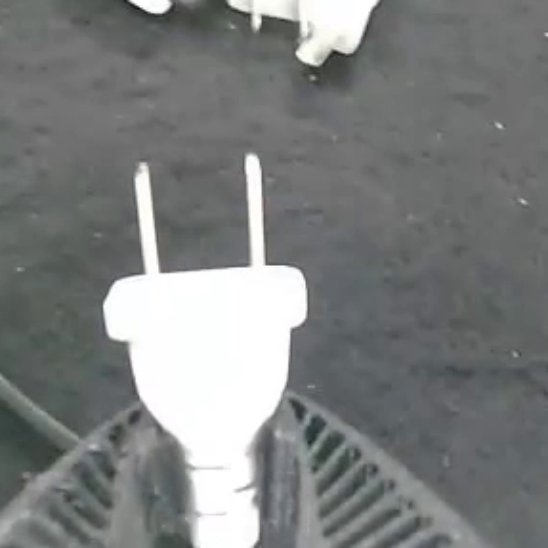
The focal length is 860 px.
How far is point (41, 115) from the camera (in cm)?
20.5
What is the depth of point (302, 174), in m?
0.22
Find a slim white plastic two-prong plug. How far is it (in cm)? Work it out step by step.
Pixel: (205, 333)
Edges: (107, 328), (288, 367)
Apparent size = √((288 − 107)² + (367 − 328)²) = 185 px
Real size ≈ 2.7 cm
Distance = focal length × real size ÷ apparent size = 860 × 2.7 ÷ 185 = 12.6 cm
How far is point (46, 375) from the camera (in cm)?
18.4
